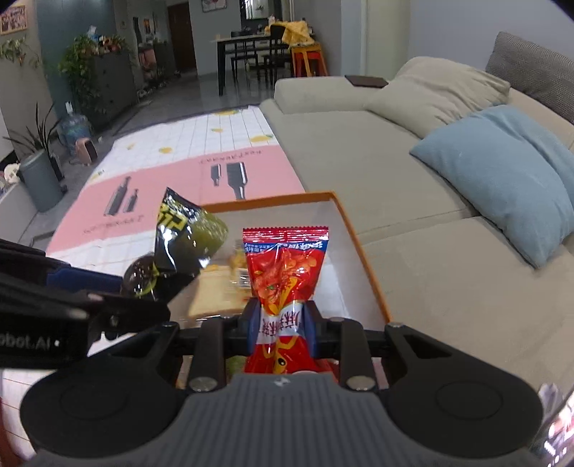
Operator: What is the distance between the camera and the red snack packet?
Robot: around 15.7 cm
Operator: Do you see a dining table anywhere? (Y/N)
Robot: Y
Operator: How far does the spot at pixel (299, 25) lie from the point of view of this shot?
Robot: around 224.6 cm
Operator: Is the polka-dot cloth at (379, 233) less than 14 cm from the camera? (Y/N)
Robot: no polka-dot cloth in this image
